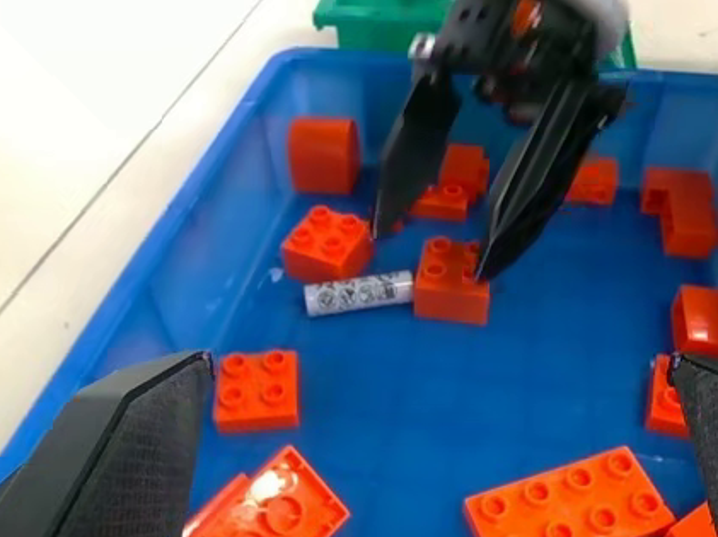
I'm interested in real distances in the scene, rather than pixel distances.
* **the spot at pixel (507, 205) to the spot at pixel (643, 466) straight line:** 0.100 m
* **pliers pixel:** no pliers in view
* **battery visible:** 1
